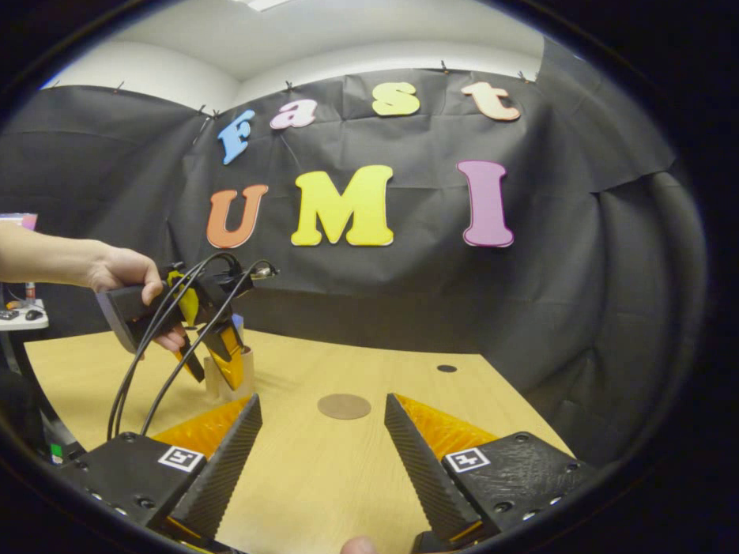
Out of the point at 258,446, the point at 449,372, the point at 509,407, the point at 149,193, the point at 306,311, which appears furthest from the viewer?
the point at 149,193

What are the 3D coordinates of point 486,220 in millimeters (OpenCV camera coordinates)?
(336, -179, 646)

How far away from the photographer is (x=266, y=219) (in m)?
0.88

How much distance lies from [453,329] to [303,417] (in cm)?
50.9

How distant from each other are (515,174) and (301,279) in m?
0.79

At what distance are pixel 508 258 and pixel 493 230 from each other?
99mm

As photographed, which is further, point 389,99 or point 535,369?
point 389,99

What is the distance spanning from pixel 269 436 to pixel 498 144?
3.356 feet

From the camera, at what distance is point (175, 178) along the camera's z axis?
103.4cm

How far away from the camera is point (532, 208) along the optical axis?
615 millimetres

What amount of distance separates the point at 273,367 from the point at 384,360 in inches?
11.43

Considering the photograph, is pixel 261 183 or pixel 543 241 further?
pixel 261 183

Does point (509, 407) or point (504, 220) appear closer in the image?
point (509, 407)

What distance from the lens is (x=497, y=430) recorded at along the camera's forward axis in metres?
0.30

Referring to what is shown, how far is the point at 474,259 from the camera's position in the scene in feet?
2.20

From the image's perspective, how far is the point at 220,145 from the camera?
3.365ft

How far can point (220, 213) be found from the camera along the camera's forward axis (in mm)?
944

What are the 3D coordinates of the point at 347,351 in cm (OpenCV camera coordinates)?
(-6.0, 24.5, 70.4)

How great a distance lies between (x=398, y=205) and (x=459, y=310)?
1.298ft

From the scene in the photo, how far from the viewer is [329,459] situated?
24.1cm

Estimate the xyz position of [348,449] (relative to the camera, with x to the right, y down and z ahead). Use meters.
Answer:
(-0.016, 0.265, 0.268)

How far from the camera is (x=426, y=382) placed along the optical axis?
20.25 inches

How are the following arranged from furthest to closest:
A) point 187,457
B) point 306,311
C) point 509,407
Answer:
point 306,311 → point 509,407 → point 187,457
